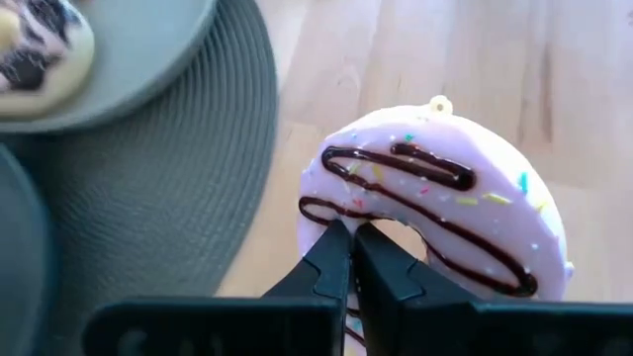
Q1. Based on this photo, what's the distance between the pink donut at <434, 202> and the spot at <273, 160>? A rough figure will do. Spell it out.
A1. twelve centimetres

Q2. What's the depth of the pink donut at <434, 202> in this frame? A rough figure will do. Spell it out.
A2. nine centimetres

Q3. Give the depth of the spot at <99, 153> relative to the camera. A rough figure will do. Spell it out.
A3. nineteen centimetres

